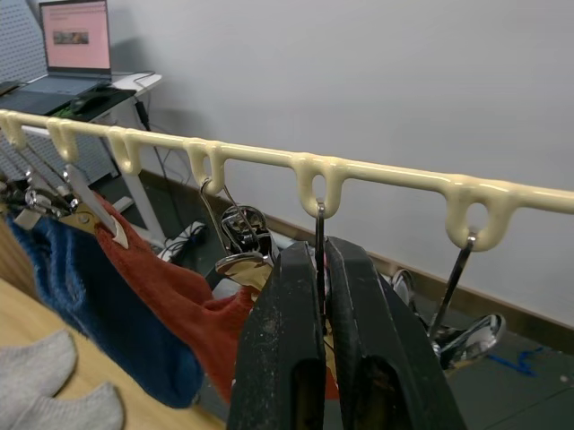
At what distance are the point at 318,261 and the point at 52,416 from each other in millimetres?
329

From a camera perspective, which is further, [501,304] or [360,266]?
[501,304]

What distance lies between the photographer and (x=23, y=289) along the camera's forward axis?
18.31 inches

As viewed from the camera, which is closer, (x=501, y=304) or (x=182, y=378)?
(x=182, y=378)

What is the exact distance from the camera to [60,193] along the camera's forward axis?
16.7cm

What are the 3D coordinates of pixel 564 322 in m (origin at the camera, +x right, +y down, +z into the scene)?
(0.723, 0.288, 0.895)

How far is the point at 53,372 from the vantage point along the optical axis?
0.328 m

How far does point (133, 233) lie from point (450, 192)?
0.166m

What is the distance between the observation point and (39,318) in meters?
0.388

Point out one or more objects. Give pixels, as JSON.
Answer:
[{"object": "hanger clip", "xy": [320, 234]}]

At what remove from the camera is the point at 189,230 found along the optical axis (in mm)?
1347

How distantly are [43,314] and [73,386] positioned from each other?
0.116 meters

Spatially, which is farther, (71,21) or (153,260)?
(71,21)

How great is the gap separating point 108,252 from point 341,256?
0.468 feet

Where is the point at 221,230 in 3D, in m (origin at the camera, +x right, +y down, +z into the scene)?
(-0.025, 0.007, 0.134)

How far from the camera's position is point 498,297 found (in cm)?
97.3

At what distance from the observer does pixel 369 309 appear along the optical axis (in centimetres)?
6.7

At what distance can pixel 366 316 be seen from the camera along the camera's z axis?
2.57 inches
